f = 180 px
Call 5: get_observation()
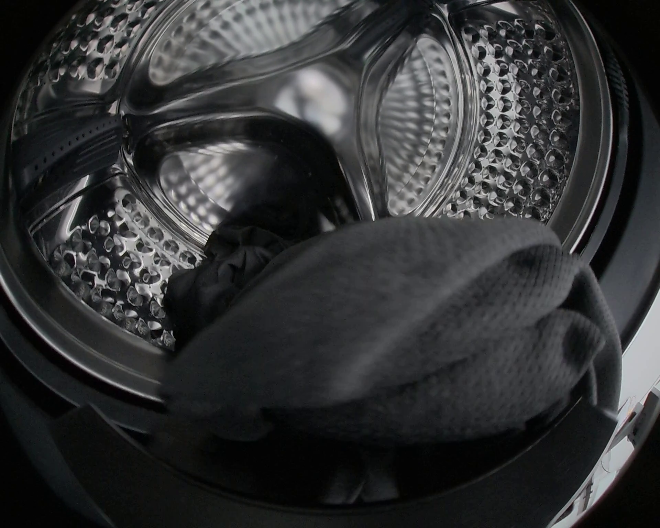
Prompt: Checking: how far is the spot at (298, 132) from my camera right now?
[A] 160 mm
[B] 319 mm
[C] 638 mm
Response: [A] 160 mm

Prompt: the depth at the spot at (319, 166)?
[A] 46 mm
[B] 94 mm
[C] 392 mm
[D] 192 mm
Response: [D] 192 mm

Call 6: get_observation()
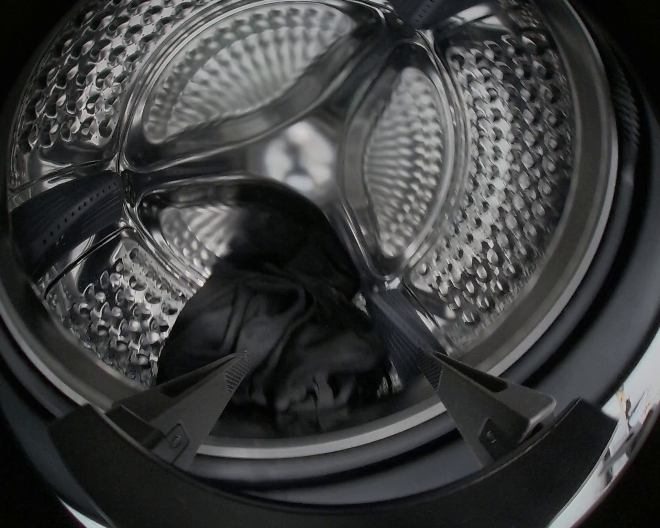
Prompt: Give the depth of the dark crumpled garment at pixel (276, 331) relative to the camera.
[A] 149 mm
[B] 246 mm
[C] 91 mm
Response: [A] 149 mm

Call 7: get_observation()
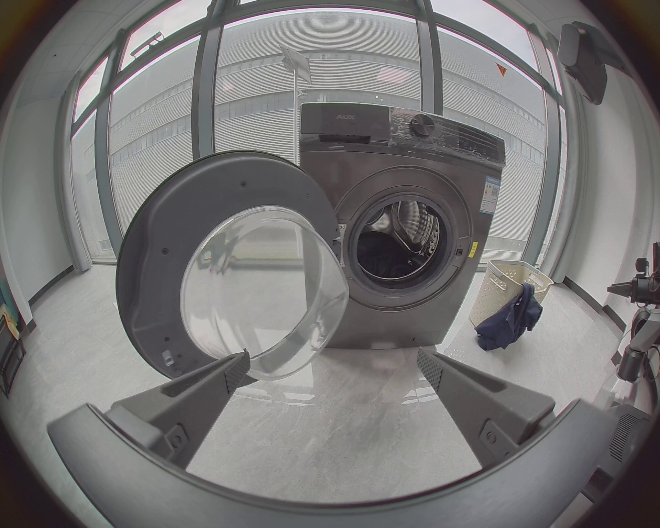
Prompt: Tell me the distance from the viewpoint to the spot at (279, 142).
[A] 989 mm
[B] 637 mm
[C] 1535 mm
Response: [A] 989 mm

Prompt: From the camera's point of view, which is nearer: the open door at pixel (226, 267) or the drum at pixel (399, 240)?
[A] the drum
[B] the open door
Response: [B] the open door

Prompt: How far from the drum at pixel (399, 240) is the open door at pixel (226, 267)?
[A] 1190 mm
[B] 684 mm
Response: [B] 684 mm

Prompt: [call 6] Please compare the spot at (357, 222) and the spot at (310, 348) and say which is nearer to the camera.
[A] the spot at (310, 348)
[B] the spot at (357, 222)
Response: [A] the spot at (310, 348)

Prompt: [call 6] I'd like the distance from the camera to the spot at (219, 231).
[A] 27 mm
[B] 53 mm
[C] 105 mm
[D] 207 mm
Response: [D] 207 mm

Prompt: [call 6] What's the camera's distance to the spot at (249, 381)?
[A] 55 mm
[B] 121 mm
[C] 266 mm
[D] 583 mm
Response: [B] 121 mm

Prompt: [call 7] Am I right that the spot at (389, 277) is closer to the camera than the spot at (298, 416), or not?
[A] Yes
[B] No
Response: [B] No

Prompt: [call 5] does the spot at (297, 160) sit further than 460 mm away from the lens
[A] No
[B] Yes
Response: [A] No

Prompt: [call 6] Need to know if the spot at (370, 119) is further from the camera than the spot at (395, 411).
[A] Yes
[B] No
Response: [A] Yes

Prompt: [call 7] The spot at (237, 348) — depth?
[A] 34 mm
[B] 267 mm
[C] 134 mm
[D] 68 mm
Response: [B] 267 mm

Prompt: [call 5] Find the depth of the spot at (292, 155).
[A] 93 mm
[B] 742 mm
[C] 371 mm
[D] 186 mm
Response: [D] 186 mm

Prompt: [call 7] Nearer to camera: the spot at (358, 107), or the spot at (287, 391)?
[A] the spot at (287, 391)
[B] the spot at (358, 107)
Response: [B] the spot at (358, 107)

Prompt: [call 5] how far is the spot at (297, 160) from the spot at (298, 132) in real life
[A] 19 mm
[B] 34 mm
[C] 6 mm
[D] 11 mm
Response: [B] 34 mm

